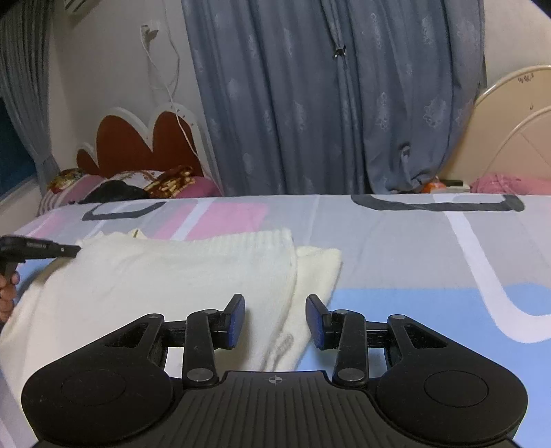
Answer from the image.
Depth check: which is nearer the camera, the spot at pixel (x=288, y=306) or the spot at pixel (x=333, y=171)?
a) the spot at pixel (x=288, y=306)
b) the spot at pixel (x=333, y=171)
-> a) the spot at pixel (x=288, y=306)
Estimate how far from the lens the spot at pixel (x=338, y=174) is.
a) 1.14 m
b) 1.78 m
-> a) 1.14 m
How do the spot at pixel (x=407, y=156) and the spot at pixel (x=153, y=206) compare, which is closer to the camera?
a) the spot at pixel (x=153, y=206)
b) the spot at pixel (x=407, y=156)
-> a) the spot at pixel (x=153, y=206)
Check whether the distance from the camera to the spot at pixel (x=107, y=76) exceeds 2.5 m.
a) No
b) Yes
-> a) No
